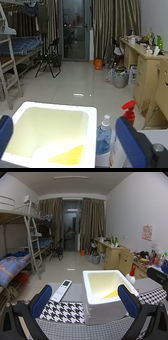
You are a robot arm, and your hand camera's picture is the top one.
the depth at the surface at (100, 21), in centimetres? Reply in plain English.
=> The depth of the surface at (100, 21) is 341.3 centimetres.
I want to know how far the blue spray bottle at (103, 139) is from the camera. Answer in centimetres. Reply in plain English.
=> The camera is separated from the blue spray bottle at (103, 139) by 37.8 centimetres.
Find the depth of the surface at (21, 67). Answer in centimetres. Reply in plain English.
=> The depth of the surface at (21, 67) is 298.0 centimetres.
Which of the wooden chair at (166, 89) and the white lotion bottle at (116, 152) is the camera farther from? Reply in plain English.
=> For the wooden chair at (166, 89) versus the white lotion bottle at (116, 152), the deeper object is the wooden chair.
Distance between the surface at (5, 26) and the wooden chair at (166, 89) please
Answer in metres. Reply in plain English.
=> A straight line from the surface at (5, 26) to the wooden chair at (166, 89) would be 1.997 metres long.
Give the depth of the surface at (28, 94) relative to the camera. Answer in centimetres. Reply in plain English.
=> Seen from the camera, the surface at (28, 94) lies at a depth of 223.1 centimetres.
